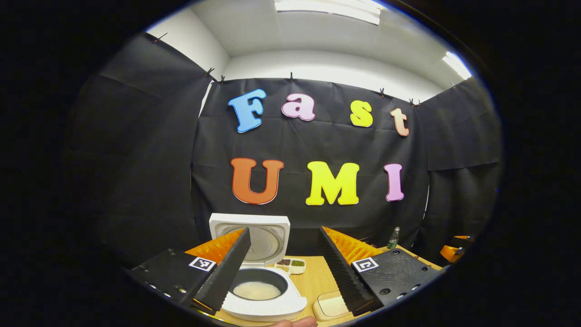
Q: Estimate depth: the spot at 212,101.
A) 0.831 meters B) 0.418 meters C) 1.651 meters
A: A)
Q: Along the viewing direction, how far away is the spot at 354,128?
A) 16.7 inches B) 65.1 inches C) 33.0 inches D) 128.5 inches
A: C)
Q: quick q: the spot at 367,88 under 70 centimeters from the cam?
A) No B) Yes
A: A)
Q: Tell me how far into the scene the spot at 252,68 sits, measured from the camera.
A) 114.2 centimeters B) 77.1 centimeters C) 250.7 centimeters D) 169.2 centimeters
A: A)
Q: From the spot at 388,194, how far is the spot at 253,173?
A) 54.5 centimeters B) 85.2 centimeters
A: B)
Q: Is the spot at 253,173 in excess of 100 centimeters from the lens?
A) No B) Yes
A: A)
